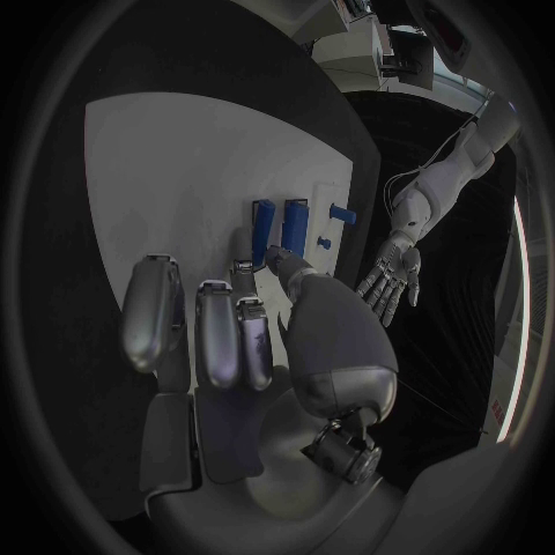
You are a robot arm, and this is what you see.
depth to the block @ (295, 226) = 15.0 cm
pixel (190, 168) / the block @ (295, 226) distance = 10.3 cm
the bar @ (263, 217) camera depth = 12.7 cm
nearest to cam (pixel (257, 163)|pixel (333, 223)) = Pixel (257, 163)
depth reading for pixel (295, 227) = 15.1 cm
